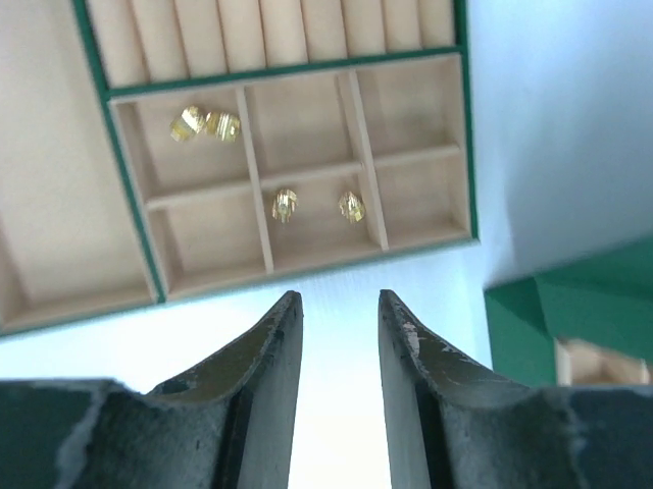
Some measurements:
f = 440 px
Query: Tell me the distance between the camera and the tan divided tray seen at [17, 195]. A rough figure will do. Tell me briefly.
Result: Maybe 186 mm.
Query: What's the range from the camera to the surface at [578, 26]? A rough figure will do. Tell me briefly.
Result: Approximately 212 mm.
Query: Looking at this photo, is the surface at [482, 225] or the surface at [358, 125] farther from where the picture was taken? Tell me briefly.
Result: Looks like the surface at [482, 225].
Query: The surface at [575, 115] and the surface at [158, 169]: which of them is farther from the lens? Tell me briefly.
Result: The surface at [575, 115] is the farther one.
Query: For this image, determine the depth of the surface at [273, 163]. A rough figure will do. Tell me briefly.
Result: I'd estimate 199 mm.
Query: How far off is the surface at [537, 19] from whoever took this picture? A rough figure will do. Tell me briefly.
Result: I'd say 207 mm.
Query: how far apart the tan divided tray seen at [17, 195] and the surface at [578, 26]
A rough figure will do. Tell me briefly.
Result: About 268 mm, straight-line.
